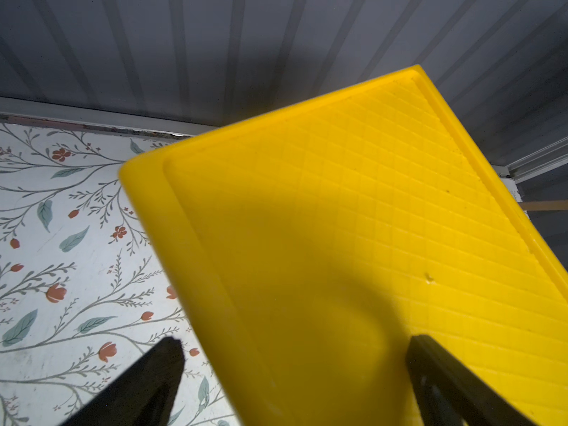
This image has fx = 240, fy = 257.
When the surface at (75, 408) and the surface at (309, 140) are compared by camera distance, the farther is the surface at (75, 408).
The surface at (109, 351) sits two hundred thirty-nine millimetres from the camera.
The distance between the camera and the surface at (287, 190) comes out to ninety-nine millimetres.
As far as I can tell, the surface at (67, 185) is two hundred seventy-four millimetres from the camera.
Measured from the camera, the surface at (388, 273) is one hundred one millimetres away.
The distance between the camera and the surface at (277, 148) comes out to one hundred five millimetres.
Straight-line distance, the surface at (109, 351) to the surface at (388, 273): two hundred seventy-six millimetres.
